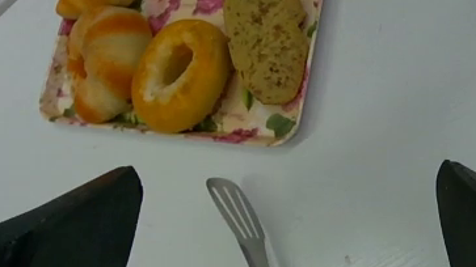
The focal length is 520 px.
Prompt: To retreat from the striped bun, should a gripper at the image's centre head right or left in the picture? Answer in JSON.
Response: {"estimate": "right"}

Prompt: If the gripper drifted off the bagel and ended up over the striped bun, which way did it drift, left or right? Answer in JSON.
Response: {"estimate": "left"}

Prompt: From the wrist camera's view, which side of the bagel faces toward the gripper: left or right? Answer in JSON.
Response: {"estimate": "right"}

